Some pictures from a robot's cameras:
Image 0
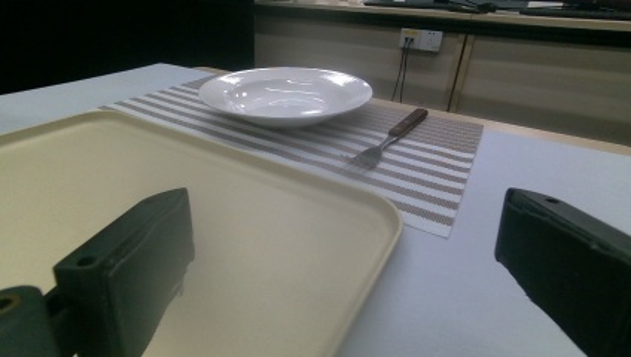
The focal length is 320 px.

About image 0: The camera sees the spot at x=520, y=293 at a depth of 18.2 cm.
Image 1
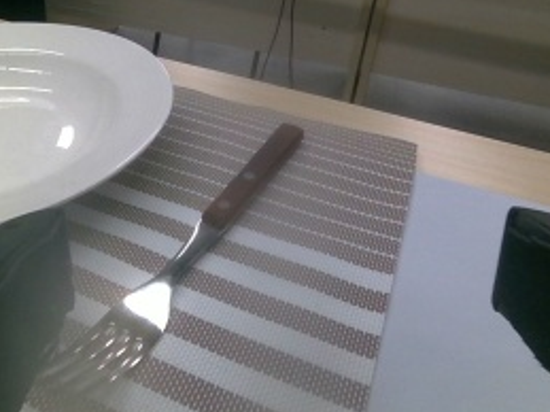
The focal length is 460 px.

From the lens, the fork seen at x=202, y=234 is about 21.5 cm away.
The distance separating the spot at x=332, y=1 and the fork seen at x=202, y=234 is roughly 123.2 cm.
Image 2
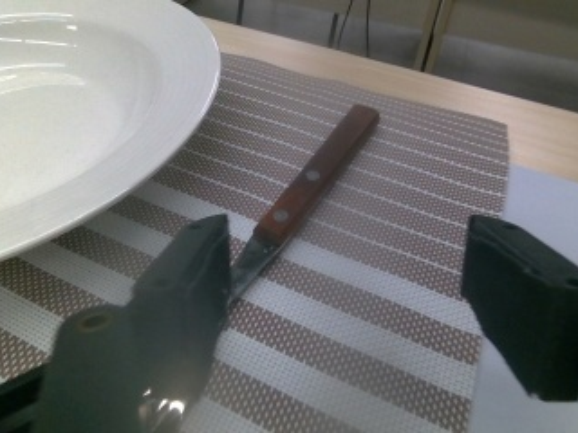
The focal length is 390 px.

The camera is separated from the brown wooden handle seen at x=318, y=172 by 17.2 cm.
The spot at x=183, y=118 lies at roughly 15.5 cm from the camera.
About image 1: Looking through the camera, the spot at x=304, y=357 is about 17.5 cm away.
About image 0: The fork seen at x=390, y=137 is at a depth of 35.7 cm.
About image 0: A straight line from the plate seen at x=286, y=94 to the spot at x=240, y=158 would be 19.6 cm long.
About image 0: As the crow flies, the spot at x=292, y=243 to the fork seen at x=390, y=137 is 19.7 cm.
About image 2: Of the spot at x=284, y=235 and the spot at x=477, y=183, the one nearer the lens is the spot at x=284, y=235.
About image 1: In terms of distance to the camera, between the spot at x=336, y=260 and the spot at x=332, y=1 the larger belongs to the spot at x=332, y=1.
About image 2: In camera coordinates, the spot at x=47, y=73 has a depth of 22.6 cm.
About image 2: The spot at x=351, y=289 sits 14.4 cm from the camera.
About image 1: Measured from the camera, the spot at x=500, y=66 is 126.4 cm away.
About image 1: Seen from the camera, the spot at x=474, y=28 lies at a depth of 123.0 cm.
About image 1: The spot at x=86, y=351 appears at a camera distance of 16.6 cm.
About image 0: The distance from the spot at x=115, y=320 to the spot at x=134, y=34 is 105.3 cm.
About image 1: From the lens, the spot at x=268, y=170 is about 24.8 cm away.
